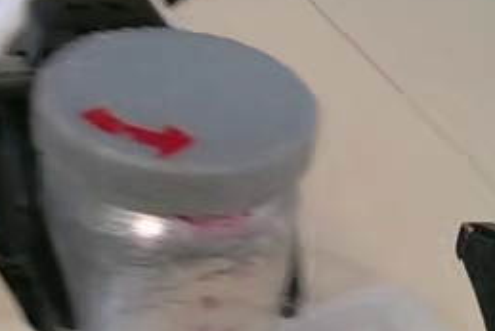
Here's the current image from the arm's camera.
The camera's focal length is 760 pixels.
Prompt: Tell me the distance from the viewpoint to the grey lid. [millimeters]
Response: Approx. 118 mm

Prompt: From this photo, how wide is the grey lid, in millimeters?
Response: Approx. 45 mm

